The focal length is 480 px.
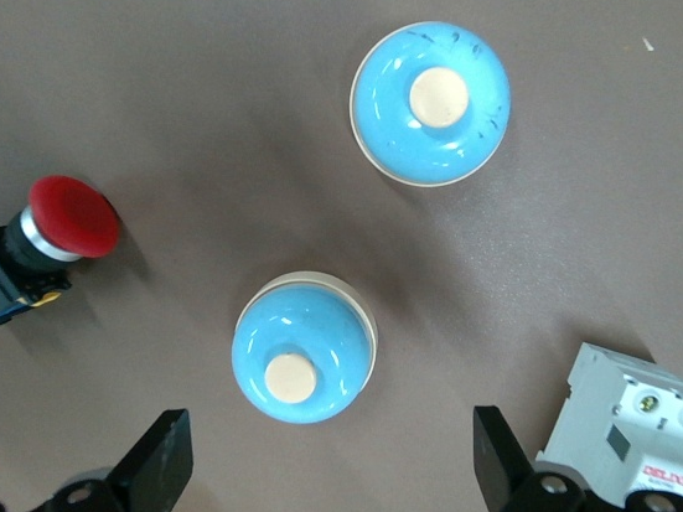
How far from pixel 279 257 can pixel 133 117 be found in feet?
0.290

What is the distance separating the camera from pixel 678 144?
0.190 m

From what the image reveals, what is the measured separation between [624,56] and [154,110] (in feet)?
0.651

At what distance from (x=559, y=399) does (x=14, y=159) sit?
272 millimetres

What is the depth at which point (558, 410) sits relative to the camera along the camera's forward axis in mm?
218

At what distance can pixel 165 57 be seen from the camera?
0.205m

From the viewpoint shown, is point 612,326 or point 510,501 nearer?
point 510,501

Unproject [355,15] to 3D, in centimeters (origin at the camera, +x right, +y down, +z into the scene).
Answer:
(0.6, -9.9, 19.4)

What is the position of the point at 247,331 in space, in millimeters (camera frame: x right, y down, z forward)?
(-38, 30, 195)

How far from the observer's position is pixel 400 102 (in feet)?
0.542

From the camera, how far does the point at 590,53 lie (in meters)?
0.187

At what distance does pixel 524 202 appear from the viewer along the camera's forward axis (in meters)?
0.202

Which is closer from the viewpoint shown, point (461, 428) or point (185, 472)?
point (185, 472)

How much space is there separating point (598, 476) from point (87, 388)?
22.9 centimetres

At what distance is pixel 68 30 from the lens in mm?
207

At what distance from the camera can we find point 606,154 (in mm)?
194

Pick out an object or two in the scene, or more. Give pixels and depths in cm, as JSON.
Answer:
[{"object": "red push button", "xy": [57, 233], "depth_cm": 19.1}, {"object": "white circuit breaker", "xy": [634, 430], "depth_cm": 16.7}]

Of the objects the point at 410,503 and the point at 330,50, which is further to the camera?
the point at 410,503
